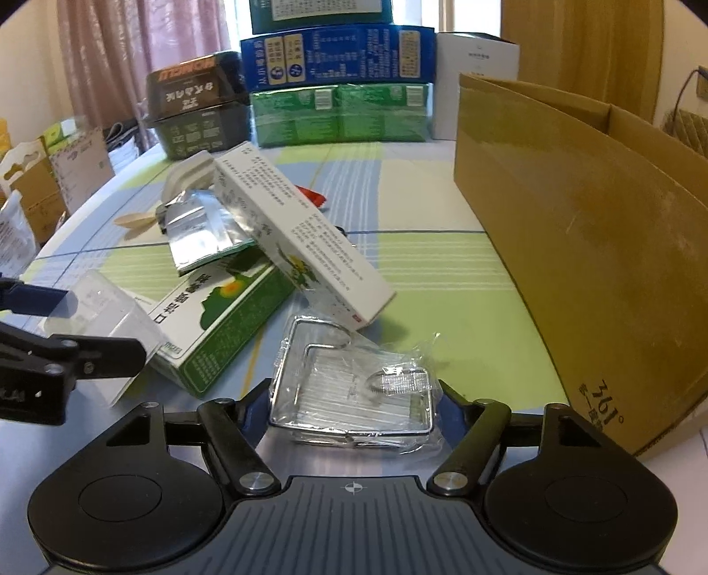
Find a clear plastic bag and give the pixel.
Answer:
(355, 389)

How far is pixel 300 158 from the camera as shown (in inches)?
16.53

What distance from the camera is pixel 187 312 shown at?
0.580 ft

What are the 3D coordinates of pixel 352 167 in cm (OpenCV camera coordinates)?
(0.0, -17.2, 38.6)

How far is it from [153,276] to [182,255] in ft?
0.322

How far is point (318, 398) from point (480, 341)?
10.9 centimetres

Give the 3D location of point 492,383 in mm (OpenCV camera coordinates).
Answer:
(77, 43, 169)

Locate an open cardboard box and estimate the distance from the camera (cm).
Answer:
[575,229], 13.7 cm

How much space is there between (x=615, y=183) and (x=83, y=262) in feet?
1.514

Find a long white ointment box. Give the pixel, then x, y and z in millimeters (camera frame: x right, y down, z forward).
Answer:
(295, 239), at (-29, -34, 164)

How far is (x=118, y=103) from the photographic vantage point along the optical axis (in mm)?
1129

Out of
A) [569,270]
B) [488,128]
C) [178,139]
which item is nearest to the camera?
[569,270]

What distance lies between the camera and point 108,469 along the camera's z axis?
0.049 m

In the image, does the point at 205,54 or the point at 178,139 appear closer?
the point at 178,139

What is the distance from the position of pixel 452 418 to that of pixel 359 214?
23.1cm

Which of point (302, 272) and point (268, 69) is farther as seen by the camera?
point (268, 69)

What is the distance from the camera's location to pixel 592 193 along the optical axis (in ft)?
0.383

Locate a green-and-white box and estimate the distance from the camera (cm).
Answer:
(222, 318), 17.3 cm

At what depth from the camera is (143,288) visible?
246mm

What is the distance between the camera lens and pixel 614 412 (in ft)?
0.361

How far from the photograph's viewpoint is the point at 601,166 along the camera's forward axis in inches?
4.15
